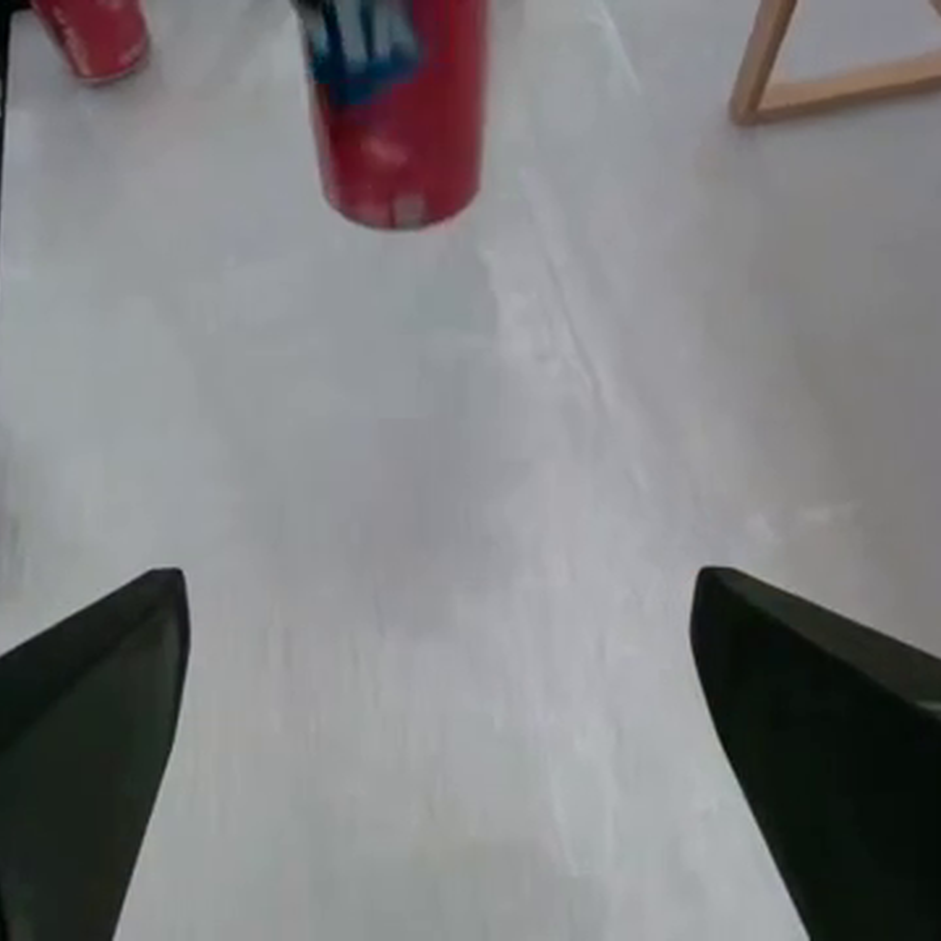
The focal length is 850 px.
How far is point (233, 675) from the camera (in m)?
0.397
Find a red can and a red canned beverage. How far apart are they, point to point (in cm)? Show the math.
Red can: pixel (113, 53), depth ≈ 55.8 cm
Red canned beverage: pixel (398, 50), depth ≈ 26.8 cm
Offset across the image ≈ 22.9 cm
Depth offset = 55.8 - 26.8 = 29.0 cm
Straight-line distance = √(offset across the image² + depth offset²) = √(22.9² + 29.0²) = 37.0 cm
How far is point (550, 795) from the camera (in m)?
0.359
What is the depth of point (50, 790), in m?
0.068
